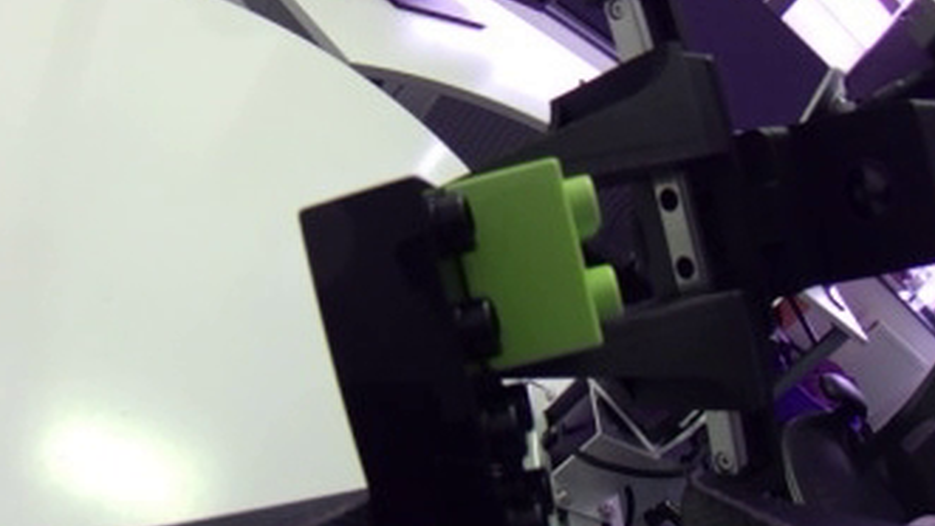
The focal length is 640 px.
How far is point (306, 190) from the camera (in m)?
0.57
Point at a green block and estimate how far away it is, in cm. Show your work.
Pixel: (555, 295)
Edge pixels: (514, 169), (558, 356)
Size in pixels = √((558 − 514)² + (356 − 169)²) = 192 px
Real size ≈ 3.0 cm
Distance from the camera = focal length × real size / size in pixels = 640 × 3.0 / 192 = 10.0 cm
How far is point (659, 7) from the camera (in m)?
0.17
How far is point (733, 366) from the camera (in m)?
0.15
